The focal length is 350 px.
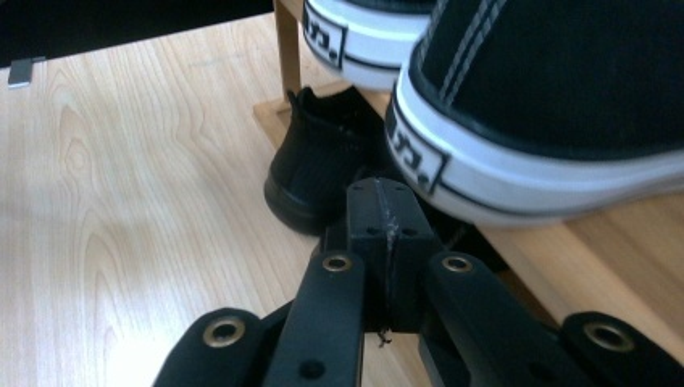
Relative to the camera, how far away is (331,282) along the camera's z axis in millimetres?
69

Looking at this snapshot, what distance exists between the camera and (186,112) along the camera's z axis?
0.394 metres

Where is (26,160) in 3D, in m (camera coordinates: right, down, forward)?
(-0.309, -0.032, 0.342)

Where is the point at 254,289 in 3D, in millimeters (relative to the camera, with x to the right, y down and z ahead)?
(-71, 78, 284)

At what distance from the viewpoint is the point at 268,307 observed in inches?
10.88

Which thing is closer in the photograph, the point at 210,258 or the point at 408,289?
the point at 408,289

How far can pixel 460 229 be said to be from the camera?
0.221 meters

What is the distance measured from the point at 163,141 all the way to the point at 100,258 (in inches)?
5.31

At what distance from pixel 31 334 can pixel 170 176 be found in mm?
160

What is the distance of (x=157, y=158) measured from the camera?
1.162 feet

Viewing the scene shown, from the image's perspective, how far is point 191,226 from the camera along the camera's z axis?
1.026ft

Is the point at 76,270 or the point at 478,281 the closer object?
the point at 478,281

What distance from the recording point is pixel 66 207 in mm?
316

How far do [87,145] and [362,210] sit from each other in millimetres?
376

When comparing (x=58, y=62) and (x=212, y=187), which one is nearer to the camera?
(x=212, y=187)

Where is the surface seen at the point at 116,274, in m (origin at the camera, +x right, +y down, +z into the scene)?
(-0.183, 0.067, 0.284)

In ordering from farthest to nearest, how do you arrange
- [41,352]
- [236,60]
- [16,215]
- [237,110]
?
[236,60]
[237,110]
[16,215]
[41,352]

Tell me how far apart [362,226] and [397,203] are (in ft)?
0.067

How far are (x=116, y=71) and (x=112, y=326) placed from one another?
31.5 cm

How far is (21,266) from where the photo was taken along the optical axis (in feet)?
0.927

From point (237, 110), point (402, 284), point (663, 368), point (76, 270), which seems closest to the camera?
point (663, 368)

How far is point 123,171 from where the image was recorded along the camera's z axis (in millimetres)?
342

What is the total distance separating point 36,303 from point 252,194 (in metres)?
0.184
